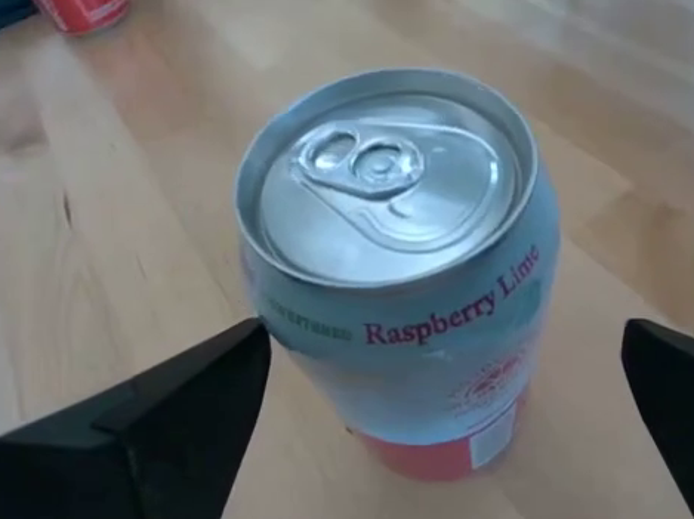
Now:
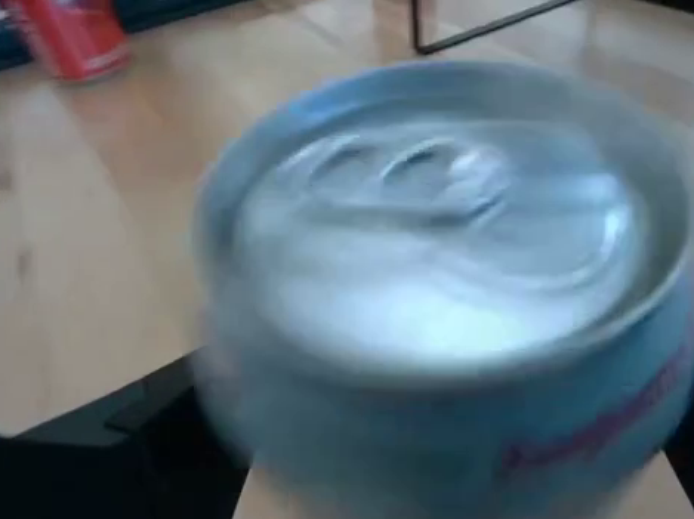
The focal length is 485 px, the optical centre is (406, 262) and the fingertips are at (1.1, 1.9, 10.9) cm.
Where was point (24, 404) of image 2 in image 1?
[89, 322]
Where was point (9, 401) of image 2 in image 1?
[77, 320]
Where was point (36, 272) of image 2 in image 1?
[78, 218]
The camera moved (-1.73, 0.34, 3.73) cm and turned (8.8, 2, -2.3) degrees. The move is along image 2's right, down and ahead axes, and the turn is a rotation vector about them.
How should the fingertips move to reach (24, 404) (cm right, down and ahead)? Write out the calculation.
In image 1: (89, 322)
Lens distortion: small
Corrected for the turn = (89, 322) rotated by (-8.8, -2, 2.3) degrees = (50, 388)
Parallax in x = 50 - 24 = 26 px
Pixels from centre = 50 - 406 = -356 px
Depth = (focal length * move right - pixels from centre * move ahead) / parallax = (485 * (-1.73) - (-356) * 3.73) / 26 = (-839.05 - (-1327.88)) / 26 = 488.83 / 26 = 18.8 cm
Right of the camera: about -15.0 cm
Down from the camera: about 5.6 cm
From the fingertips = (right, down, depth) - fingertips = (-15.0, 5.6, 18.8) - (1.1, 1.9, 10.9) = (-16.1, 3.7, 7.9) cm
Between the fingers? no
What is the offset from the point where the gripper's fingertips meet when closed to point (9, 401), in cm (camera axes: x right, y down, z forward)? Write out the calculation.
In image 1: (77, 320)
Lens distortion: small
Corrected for the turn = (77, 320) rotated by (-8.8, -2, 2.3) degrees = (38, 386)
Parallax in x = 38 - 9 = 29 px
Pixels from centre = 38 - 406 = -368 px
Depth = (focal length * move right - pixels from centre * move ahead) / parallax = (485 * (-1.73) - (-368) * 3.73) / 29 = (-839.05 - (-1372.64)) / 29 = 533.59 / 29 = 18.4 cm
Right of the camera: about -15.3 cm
Down from the camera: about 5.3 cm
From the fingertips = (right, down, depth) - fingertips = (-15.3, 5.3, 18.4) - (1.1, 1.9, 10.9) = (-16.4, 3.4, 7.5) cm
Between the fingers? no
